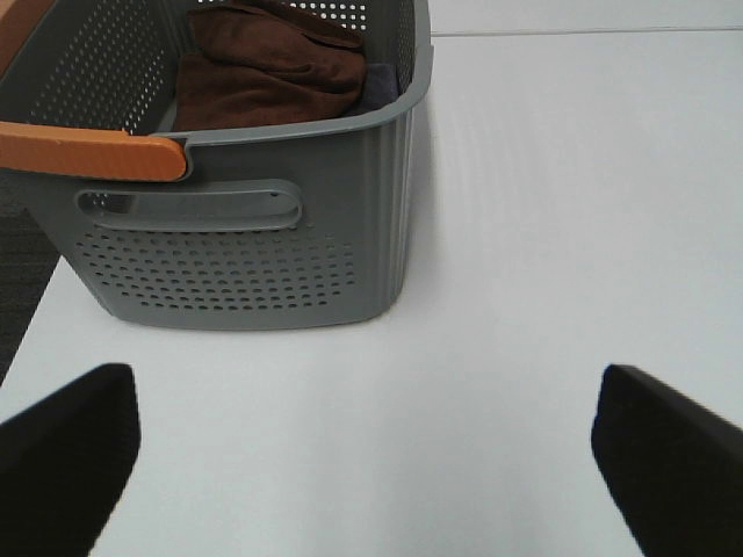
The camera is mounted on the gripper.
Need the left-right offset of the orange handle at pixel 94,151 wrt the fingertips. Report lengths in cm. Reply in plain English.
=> For the fingers to line up with the orange handle at pixel 94,151, the hand should shift 11.7 centimetres to the left.
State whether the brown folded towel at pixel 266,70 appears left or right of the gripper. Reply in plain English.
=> With the gripper as reference, the brown folded towel at pixel 266,70 sits to the left.
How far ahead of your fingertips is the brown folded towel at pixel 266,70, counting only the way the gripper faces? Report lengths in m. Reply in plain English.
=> The forward offset of the brown folded towel at pixel 266,70 from the gripper's fingertips along the gripper's pointing direction is 0.411 metres.
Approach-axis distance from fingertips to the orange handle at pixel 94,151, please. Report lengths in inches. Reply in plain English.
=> In the pointing direction, the distance still to close between the jaws and the orange handle at pixel 94,151 is 5.9 inches.
